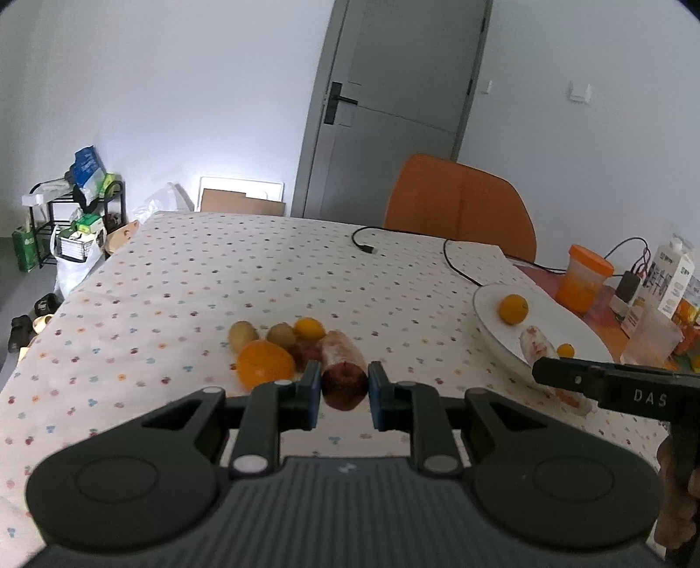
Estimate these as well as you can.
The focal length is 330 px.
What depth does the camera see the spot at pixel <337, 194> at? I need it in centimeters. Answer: 171.4 cm
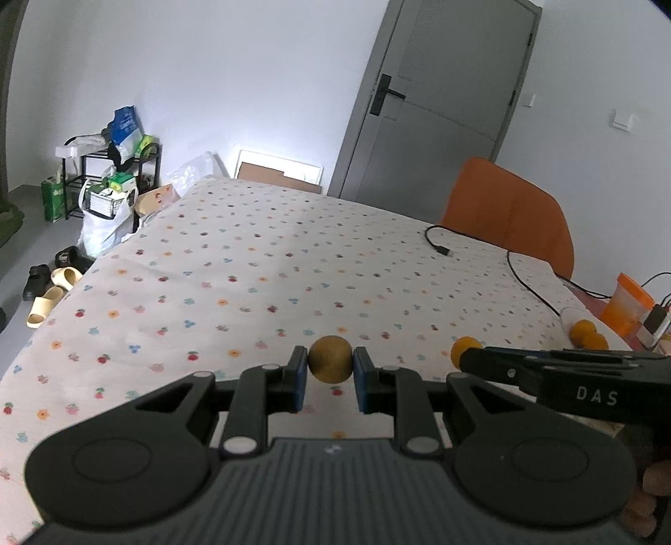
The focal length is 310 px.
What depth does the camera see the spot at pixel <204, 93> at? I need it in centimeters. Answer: 131.8 cm
